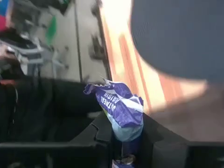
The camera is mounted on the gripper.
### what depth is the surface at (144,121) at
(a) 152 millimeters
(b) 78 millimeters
(b) 78 millimeters

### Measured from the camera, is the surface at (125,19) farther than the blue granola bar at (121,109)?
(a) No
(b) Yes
(b) Yes

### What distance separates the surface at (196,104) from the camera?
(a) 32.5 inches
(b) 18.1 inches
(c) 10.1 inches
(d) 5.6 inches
(c) 10.1 inches

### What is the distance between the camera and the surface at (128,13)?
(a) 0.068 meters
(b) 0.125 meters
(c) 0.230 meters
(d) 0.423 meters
(d) 0.423 meters

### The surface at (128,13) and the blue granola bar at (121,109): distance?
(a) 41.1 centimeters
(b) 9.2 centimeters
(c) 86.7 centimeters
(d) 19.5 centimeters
(a) 41.1 centimeters

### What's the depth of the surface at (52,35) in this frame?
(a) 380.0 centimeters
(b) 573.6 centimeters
(a) 380.0 centimeters

